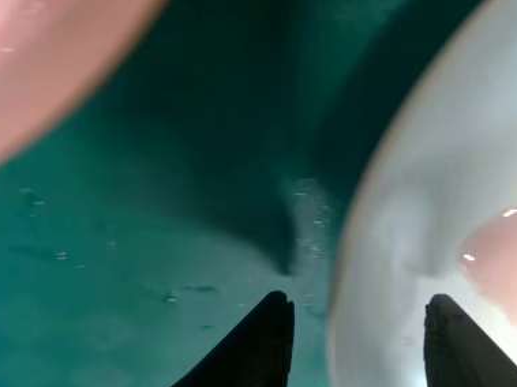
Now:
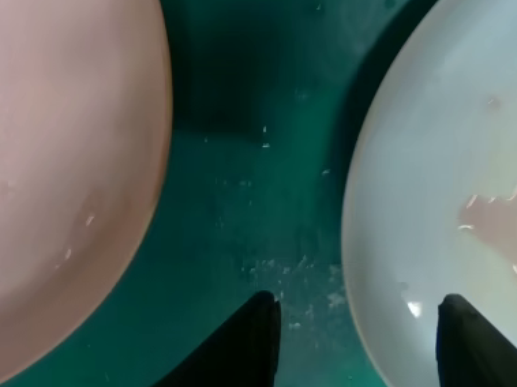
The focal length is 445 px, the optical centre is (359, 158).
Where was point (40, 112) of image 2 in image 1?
out of view
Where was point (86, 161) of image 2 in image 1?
out of view
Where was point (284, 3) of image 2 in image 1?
out of view
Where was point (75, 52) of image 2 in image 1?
out of view
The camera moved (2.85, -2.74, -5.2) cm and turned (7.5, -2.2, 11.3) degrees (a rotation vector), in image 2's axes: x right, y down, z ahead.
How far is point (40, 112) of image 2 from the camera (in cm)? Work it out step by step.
In image 1: out of view, so can't triangulate
Depth: about 11.8 cm
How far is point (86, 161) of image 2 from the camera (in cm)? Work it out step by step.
In image 1: out of view, so can't triangulate
Depth: about 12.5 cm
